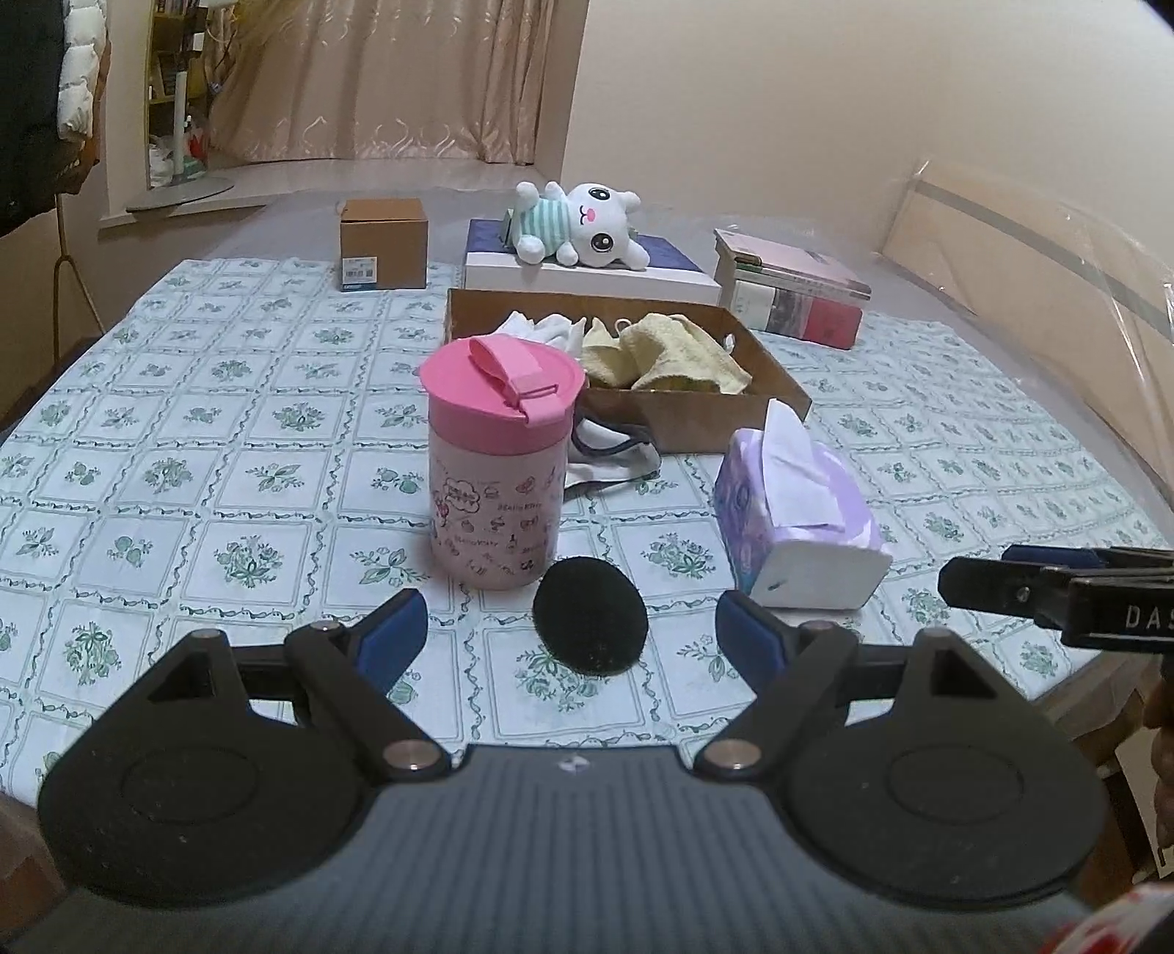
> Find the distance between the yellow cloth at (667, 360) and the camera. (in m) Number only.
0.478
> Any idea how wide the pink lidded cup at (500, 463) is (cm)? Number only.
8.0
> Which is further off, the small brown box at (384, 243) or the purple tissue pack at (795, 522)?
small brown box
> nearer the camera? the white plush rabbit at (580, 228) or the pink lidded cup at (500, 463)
pink lidded cup
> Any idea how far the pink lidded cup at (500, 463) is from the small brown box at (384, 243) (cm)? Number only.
53.5
